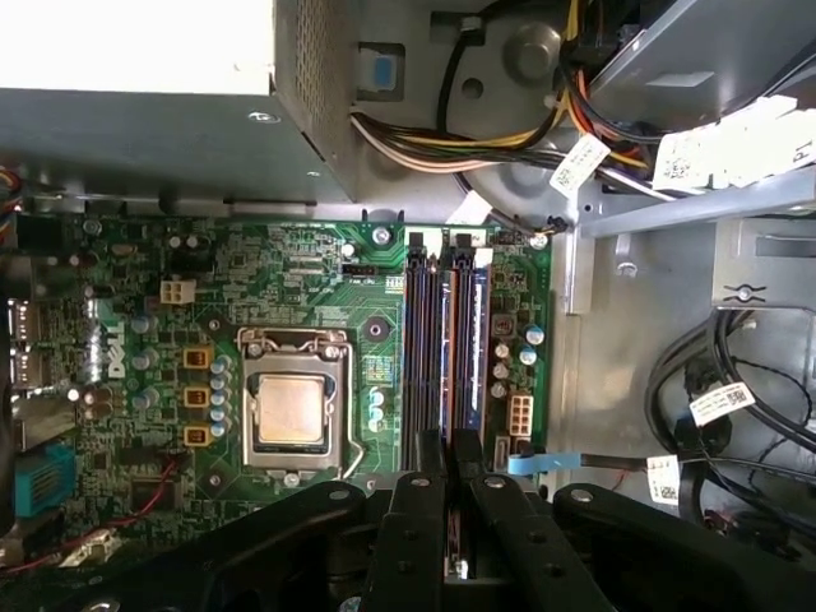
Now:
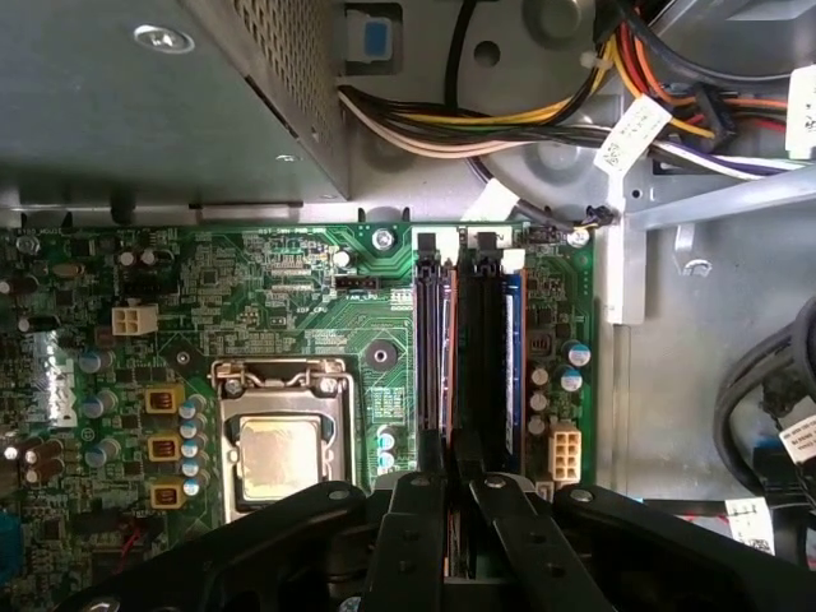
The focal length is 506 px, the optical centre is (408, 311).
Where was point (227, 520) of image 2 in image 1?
[245, 461]
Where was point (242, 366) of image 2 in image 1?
[263, 333]
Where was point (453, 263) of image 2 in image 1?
[436, 257]
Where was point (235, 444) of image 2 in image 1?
[254, 396]
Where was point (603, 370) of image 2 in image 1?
[557, 350]
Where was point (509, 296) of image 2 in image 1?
[479, 285]
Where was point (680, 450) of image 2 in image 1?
[618, 420]
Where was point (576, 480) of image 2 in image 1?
[528, 435]
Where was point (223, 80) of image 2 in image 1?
[288, 134]
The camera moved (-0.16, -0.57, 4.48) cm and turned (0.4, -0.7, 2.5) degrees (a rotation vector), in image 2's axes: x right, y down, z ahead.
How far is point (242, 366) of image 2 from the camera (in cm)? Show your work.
Match in image 1: (263, 333)
Lens distortion: small
Corrected for the turn = (263, 333) rotated by (-0.4, 0.7, -2.5) degrees = (271, 343)
Disparity in x = 271 - 242 = 29 px
Pixels from centre = 271 - 408 = -137 px
Depth = (focal length * move right - pixels from centre * move ahead) / disparity = (506 * (-0.16) - (-137) * 4.48) / 29 = (-80.96 - (-613.76)) / 29 = 532.8 / 29 = 18.4 cm
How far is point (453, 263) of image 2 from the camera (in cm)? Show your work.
Match in image 1: (436, 257)
Lens distortion: small
Corrected for the turn = (436, 257) rotated by (-0.4, 0.7, -2.5) degrees = (440, 259)
Disparity in x = 440 - 453 = -13 px
Pixels from centre = 440 - 408 = 32 px
Depth = (focal length * move right - pixels from centre * move ahead) / disparity = (506 * (-0.16) - 32 * 4.48) / (-13) = (-80.96 - 143.36) / (-13) = -224.32 / (-13) = 17.3 cm
